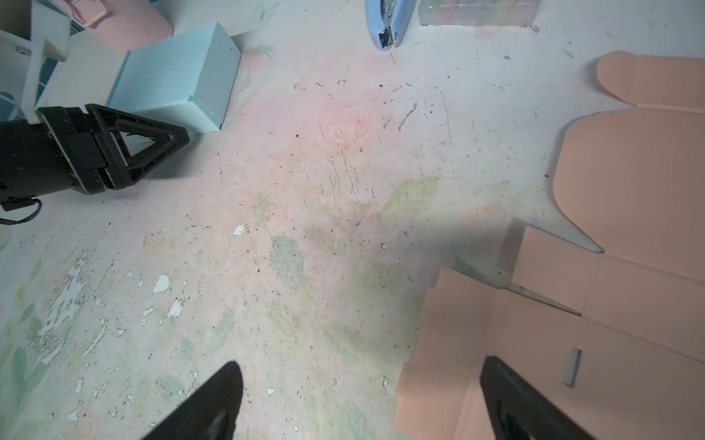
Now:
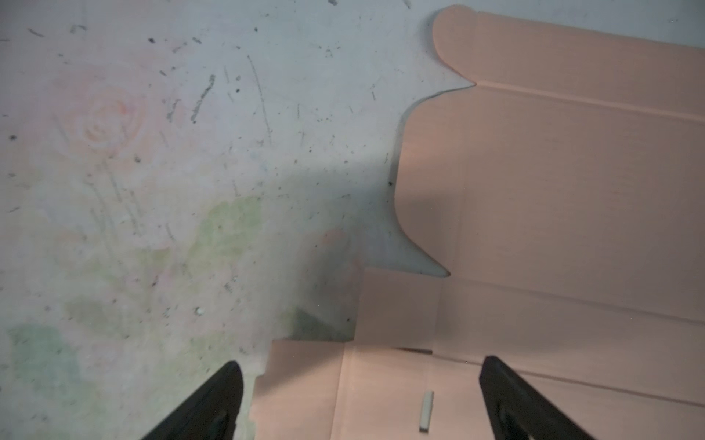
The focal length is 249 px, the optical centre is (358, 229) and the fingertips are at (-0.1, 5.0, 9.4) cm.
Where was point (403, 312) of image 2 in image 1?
[554, 275]
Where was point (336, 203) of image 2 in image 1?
[497, 186]
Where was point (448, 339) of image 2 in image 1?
[598, 307]
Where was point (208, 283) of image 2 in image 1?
[392, 228]
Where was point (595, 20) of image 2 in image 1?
out of view
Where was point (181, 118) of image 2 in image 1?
[392, 127]
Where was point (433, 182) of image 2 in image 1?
[590, 176]
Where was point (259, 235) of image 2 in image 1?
[433, 202]
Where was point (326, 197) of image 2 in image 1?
[489, 181]
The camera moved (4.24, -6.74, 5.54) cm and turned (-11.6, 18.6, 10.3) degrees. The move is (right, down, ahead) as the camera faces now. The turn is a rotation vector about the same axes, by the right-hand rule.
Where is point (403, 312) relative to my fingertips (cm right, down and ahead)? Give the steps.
Same point in image 1: (554, 275)
Lens distortion: small
With the camera's turn undone = (554, 275) rotated by (11.6, -18.6, -10.3) degrees = (446, 197)
Shift in y = 197 - 312 = -115 px
Pixels from centre = 197 - 229 = -32 px
Depth = (focal length * move down - pixels from centre * move ahead) / shift = (249 * (-6.74) - (-32) * 5.54) / (-115) = (-1678.26 - (-177.28)) / (-115) = -1500.98 / (-115) = 13.1 cm
Right of the camera ≈ 2.3 cm
Down from the camera ≈ 4.0 cm
From the fingertips = (right, down, depth) - fingertips = (2.3, 4.0, 13.1) - (-0.1, 5.0, 9.4) = (2.4, -1.0, 3.7) cm
Is that point where the fingertips would close? no
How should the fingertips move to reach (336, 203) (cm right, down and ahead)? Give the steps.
Same point in image 1: (497, 186)
Lens distortion: small
With the camera's turn undone = (497, 186) rotated by (11.6, -18.6, -10.3) degrees = (396, 123)
Shift in y = 123 - 203 = -80 px
Pixels from centre = 123 - 229 = -106 px
Depth = (focal length * move down - pixels from centre * move ahead) / shift = (249 * (-6.74) - (-106) * 5.54) / (-80) = (-1678.26 - (-587.24)) / (-80) = -1091.02 / (-80) = 13.6 cm
Right of the camera = (x - centre x) * depth / focal length = (336 - 358) * 13.6 / 249 = -1.2 cm
Down from the camera = (y - centre y) * depth / focal length = (203 - 229) * 13.6 / 249 = -1.4 cm
From the fingertips = (right, down, depth) - fingertips = (-1.2, -1.4, 13.6) - (-0.1, 5.0, 9.4) = (-1.1, -6.4, 4.2) cm
Is that point where the fingertips would close? no
